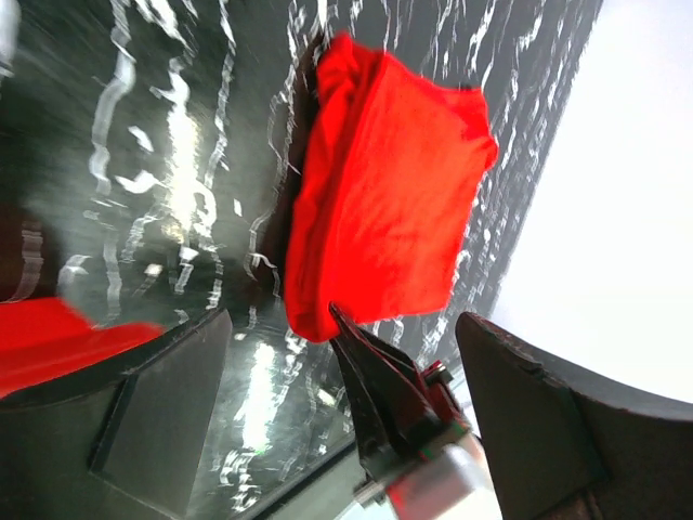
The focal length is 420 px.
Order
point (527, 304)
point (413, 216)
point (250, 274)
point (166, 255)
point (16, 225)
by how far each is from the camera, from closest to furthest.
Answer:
1. point (16, 225)
2. point (166, 255)
3. point (250, 274)
4. point (413, 216)
5. point (527, 304)

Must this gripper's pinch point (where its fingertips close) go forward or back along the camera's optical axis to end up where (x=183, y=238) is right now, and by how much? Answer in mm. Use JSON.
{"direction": "forward", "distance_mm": 81}

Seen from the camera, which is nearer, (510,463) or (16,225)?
(510,463)

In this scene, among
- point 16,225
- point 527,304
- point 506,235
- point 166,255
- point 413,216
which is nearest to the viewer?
point 16,225

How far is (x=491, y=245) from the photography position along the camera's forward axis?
0.661 m

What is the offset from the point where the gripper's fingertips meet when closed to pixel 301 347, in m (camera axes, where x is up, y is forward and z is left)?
(-0.052, 0.211, 0.038)

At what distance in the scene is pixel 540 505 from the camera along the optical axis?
0.279 ft

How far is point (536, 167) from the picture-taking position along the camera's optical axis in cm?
69.7

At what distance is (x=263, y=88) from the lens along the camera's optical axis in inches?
9.20

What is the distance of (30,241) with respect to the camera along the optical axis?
0.174 m

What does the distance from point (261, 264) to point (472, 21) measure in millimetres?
292

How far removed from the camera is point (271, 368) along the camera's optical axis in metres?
0.337

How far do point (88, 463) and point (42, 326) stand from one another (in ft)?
0.325

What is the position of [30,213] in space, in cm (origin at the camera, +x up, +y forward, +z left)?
(2.0, 17.0, 12.9)

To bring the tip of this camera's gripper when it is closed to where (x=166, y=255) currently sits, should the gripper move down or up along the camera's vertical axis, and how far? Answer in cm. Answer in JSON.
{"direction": "up", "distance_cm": 2.4}

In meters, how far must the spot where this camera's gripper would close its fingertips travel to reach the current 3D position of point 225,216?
0.129

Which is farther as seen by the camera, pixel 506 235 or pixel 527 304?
pixel 527 304

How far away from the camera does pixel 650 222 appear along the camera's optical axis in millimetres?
705

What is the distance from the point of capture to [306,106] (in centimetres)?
26.4

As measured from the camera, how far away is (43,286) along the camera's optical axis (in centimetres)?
18.4

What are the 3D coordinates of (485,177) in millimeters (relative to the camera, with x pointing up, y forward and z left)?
(111, 536, -175)

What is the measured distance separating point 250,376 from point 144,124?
0.652 feet

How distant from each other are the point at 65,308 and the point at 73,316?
17mm

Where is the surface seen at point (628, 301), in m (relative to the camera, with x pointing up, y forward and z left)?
(-0.067, 0.741, -0.497)

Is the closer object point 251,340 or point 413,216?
point 251,340

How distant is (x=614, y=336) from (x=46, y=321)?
2.820 feet

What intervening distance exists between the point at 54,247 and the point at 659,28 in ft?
2.843
